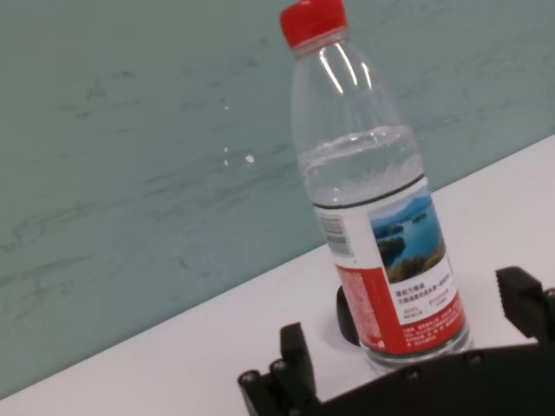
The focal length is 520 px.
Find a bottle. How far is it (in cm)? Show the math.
Pixel: (359, 159)
Edges: (309, 198), (421, 162)
Span in pixels = sqrt((421 - 309)**2 + (198 - 162)**2) = 118 px
Real span ~ 6.0 cm
Distance = focal length * real span / span in pixels = 520 * 6.0 / 118 = 26.4 cm
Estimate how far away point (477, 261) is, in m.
0.443
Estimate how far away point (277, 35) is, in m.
0.548
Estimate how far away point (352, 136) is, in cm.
25.6
